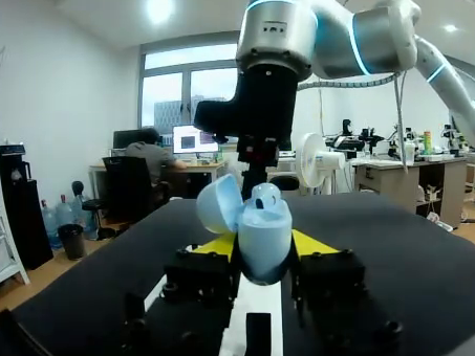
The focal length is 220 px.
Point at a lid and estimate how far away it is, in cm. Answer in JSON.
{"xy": [219, 202], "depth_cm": 10.0}
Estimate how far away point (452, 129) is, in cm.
144.3
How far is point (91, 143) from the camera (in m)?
2.025
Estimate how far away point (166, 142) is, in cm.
286.4
